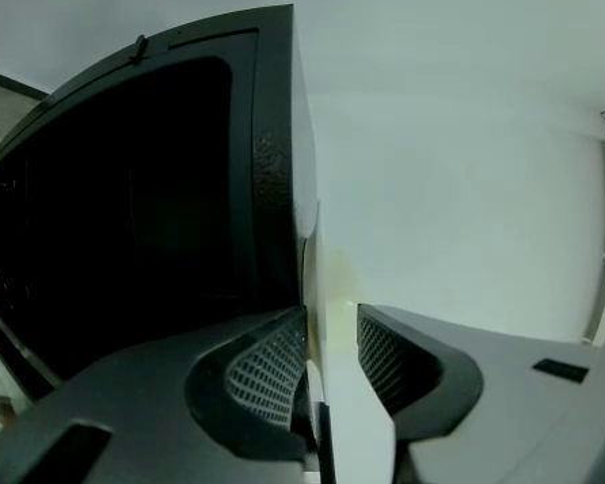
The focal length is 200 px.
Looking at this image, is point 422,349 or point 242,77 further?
point 242,77

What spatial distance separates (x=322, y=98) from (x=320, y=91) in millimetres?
15

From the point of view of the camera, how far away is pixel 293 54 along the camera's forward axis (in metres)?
0.087

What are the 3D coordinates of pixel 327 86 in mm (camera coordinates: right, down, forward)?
(40, -291, 312)

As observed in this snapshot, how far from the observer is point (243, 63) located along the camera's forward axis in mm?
84

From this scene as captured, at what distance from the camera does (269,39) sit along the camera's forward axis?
0.261 feet

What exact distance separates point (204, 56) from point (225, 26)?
23 millimetres

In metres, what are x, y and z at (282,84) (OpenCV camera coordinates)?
(-0.012, -0.078, 0.085)

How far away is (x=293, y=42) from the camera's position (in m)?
0.081

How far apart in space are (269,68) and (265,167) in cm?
5.4

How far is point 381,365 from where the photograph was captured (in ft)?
0.301

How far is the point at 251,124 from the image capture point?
0.299ft

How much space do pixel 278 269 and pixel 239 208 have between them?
0.040m

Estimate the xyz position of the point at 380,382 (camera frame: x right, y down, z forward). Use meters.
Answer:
(0.036, 0.072, 0.091)

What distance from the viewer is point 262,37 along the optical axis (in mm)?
79

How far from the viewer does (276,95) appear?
0.283 feet

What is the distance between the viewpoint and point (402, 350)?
0.242ft

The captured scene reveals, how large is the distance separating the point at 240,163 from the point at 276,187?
26mm
